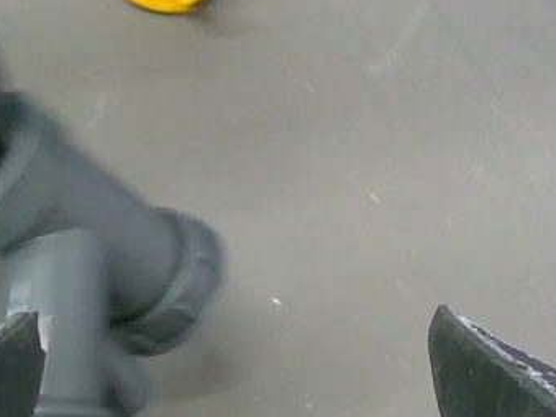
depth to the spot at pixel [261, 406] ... 33.1 cm
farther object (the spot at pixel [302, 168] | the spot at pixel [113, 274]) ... the spot at pixel [302, 168]
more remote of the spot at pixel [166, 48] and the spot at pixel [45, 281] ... the spot at pixel [166, 48]
